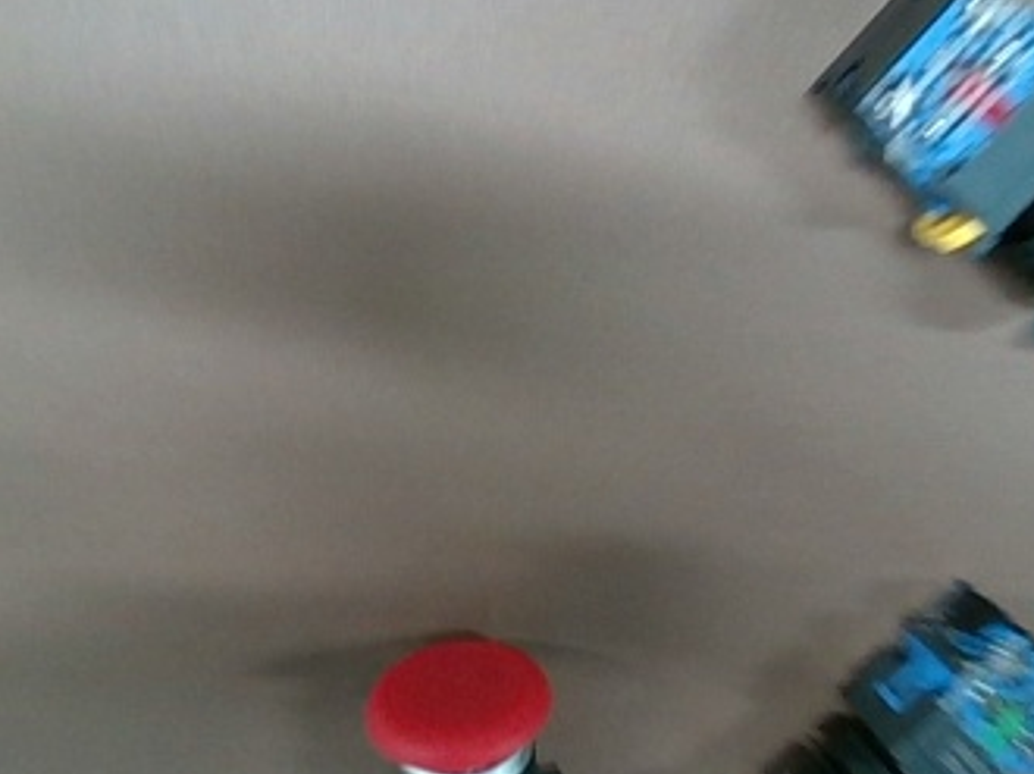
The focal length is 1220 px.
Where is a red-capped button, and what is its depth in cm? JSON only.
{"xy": [459, 703], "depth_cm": 25.4}
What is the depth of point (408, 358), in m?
0.250
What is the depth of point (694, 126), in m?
0.243
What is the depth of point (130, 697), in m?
0.267
